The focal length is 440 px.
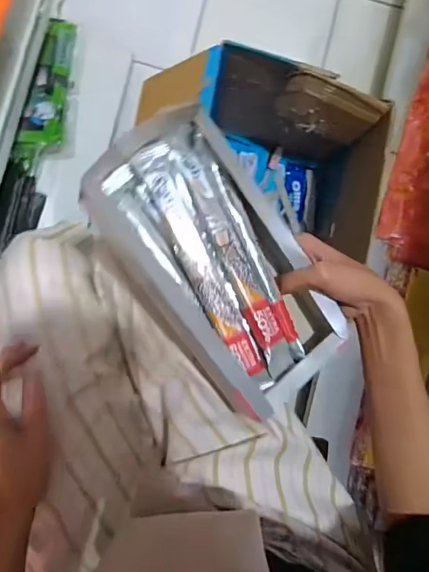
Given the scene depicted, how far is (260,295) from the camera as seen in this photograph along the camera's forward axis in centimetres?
38.0

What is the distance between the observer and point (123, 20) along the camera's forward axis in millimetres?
971

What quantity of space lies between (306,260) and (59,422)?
277 mm

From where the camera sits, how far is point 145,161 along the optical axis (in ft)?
1.182

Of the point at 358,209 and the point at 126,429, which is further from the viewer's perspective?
the point at 358,209

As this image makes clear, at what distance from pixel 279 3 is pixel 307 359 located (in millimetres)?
932

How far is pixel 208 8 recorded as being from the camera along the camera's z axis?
3.220 feet

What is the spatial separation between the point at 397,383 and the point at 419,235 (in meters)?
0.580

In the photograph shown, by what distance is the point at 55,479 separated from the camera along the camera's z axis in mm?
413

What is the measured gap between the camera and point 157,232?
0.371 meters

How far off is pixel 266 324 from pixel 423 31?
82.2 centimetres

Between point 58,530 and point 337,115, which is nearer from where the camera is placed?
point 58,530

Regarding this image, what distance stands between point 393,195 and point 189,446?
68.1cm

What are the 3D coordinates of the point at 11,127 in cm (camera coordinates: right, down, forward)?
(-31.9, -24.9, 68.7)

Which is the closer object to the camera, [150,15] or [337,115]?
[337,115]

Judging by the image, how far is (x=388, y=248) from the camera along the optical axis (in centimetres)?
87.9

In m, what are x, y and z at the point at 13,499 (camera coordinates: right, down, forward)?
(-0.170, 0.181, 0.370)

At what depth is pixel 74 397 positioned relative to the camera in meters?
0.422

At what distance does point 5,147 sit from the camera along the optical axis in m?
0.684

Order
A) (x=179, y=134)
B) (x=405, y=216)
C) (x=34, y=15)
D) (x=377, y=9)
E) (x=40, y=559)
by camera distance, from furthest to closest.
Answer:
(x=377, y=9) → (x=405, y=216) → (x=34, y=15) → (x=40, y=559) → (x=179, y=134)

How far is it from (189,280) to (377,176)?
42.5cm

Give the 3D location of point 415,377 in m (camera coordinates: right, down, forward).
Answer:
(0.182, 0.083, 0.398)

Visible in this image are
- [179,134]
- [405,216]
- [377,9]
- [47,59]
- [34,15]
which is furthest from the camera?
[377,9]
